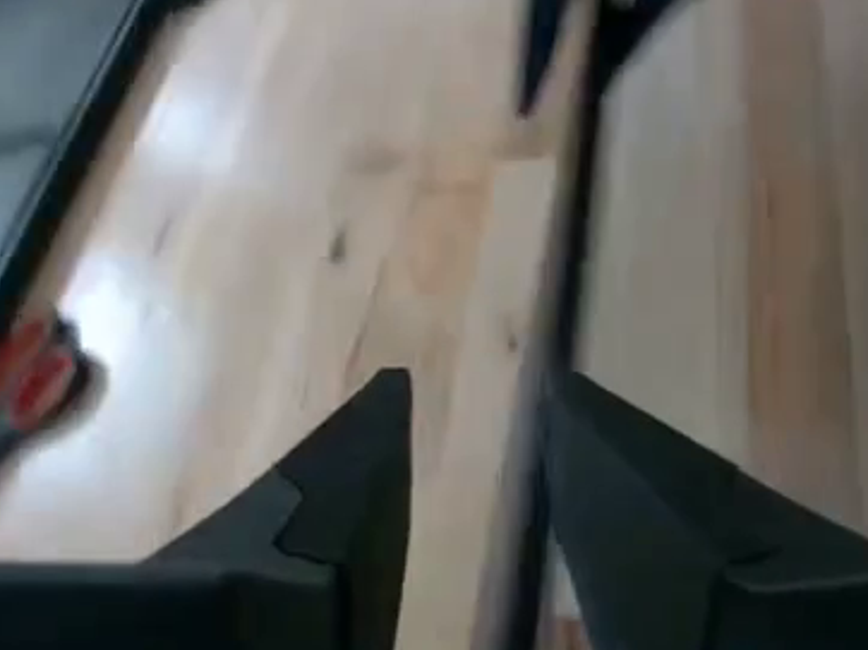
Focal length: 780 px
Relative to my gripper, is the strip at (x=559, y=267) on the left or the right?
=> Right.
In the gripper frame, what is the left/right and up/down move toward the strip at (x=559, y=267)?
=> Right by 4.8 cm, down by 4.5 cm.
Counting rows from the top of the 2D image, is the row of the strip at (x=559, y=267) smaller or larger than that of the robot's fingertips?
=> Smaller.
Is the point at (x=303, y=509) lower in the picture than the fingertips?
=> Yes.
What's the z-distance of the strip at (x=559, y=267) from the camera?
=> 30.0 cm.
